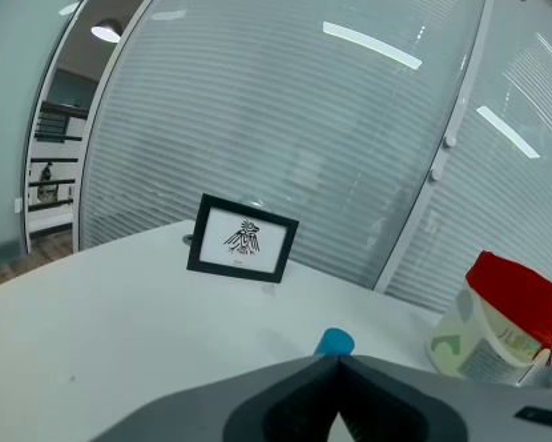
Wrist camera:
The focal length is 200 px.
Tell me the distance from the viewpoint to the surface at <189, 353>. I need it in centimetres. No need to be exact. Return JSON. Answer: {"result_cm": 16}
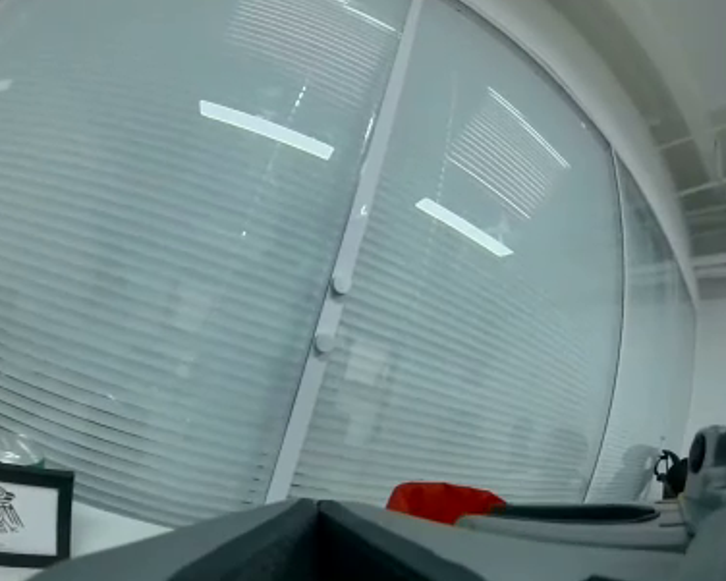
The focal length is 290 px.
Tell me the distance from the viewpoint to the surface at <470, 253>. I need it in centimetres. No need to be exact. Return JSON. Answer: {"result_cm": 61}
